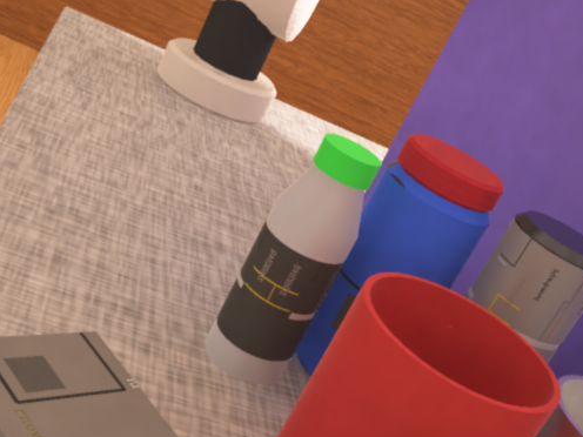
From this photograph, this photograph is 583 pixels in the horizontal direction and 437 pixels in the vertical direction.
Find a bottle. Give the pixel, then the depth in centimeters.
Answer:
[293, 263], 40.5 centimeters

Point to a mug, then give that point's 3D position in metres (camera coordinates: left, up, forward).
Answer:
(402, 409), at (-0.040, -0.069, 0.309)

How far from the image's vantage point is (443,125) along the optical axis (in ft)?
2.05

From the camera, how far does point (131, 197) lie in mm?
561

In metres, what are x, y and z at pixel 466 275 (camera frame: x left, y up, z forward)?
(-0.115, -0.038, 0.564)

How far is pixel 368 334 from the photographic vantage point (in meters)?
0.32

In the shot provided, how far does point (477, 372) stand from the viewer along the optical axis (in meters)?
0.38

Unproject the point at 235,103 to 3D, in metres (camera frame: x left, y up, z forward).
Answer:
(0.050, 0.104, 0.798)

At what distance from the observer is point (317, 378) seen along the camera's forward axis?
346 mm

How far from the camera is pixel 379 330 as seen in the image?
0.32 meters

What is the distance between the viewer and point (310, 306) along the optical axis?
41.9cm

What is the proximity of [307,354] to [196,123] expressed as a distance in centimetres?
34.7

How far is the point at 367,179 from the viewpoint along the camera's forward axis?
0.40 meters
